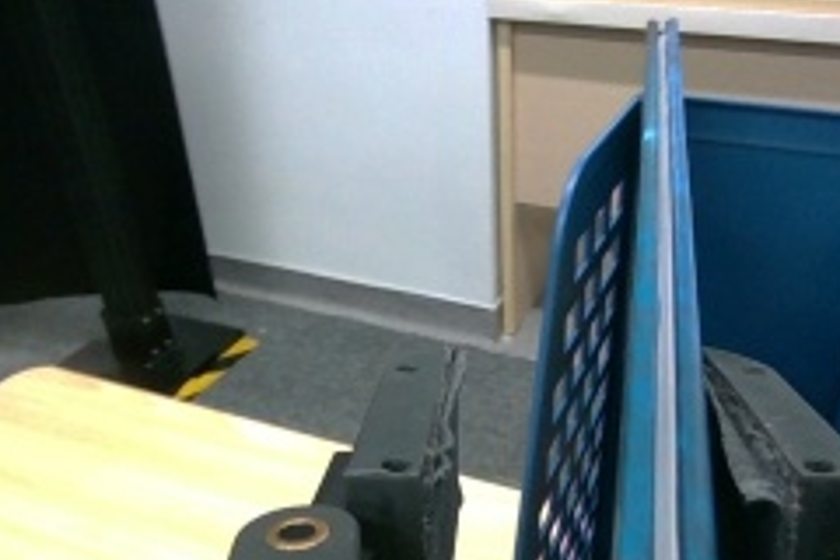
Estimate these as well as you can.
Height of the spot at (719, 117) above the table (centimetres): 26.9
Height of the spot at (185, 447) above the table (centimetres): 0.0
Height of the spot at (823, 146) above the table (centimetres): 26.3
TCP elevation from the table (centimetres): 27.5
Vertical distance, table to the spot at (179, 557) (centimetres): 0.0
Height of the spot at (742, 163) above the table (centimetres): 25.5
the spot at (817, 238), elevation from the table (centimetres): 23.4
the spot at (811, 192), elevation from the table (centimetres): 24.9
